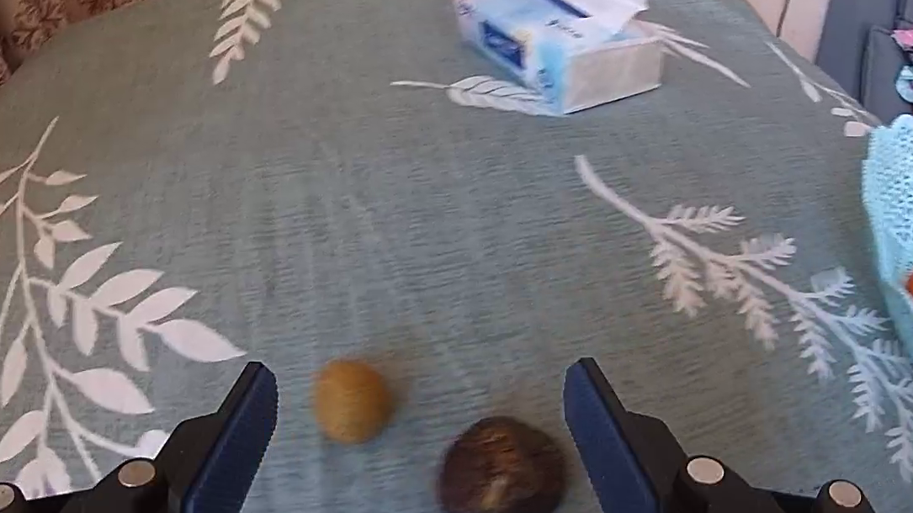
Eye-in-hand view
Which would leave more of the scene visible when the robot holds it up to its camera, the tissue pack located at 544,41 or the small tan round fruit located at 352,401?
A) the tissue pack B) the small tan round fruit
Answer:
B
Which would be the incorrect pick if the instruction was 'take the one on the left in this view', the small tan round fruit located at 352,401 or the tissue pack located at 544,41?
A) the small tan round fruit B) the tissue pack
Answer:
B
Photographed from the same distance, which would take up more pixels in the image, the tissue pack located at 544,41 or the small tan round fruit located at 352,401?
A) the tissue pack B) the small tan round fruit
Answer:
A
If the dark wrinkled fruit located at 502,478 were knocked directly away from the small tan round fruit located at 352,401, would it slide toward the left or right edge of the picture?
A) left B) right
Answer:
B
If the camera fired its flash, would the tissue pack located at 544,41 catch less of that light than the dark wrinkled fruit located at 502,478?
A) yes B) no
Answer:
A
